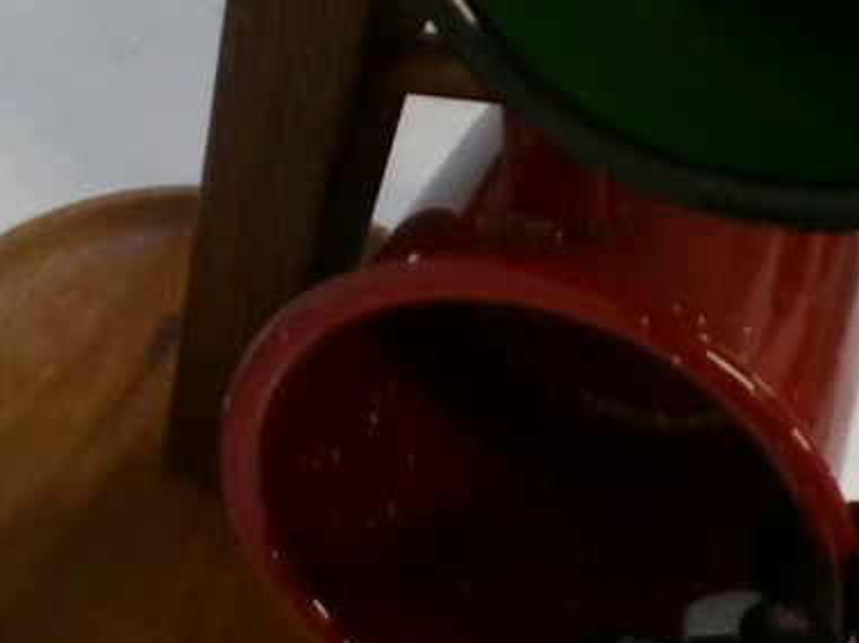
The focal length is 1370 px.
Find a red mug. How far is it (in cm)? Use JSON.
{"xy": [505, 446], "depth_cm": 24.1}
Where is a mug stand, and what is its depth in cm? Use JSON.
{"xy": [57, 555], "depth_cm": 28.4}
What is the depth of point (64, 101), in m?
0.37
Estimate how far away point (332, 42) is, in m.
0.20
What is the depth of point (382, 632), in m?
0.21
